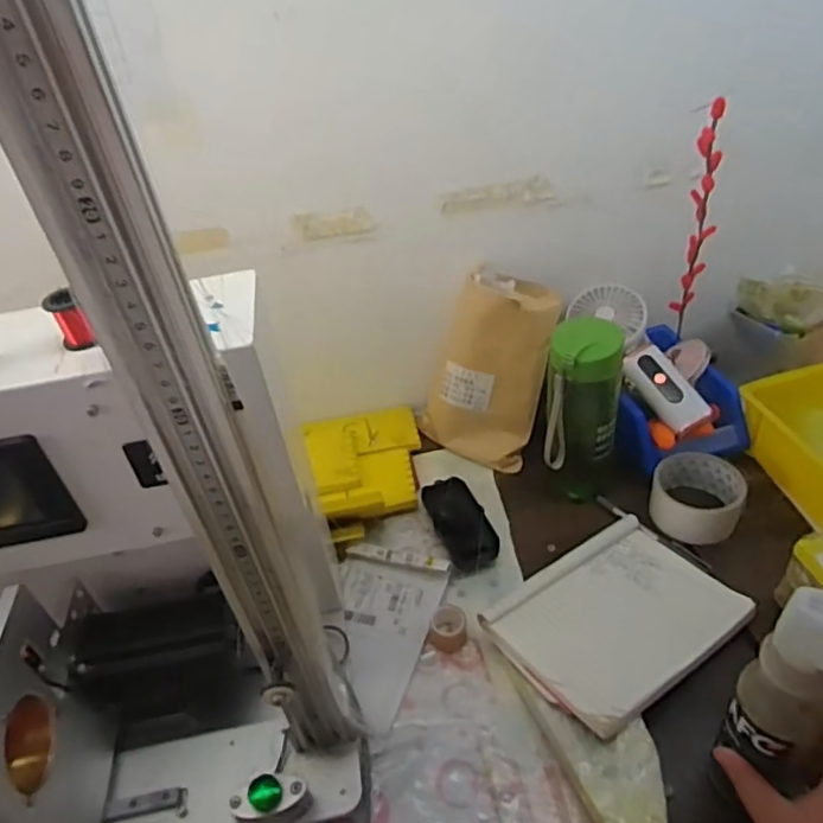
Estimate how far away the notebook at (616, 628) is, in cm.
59.5
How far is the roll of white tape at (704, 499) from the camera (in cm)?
67.6
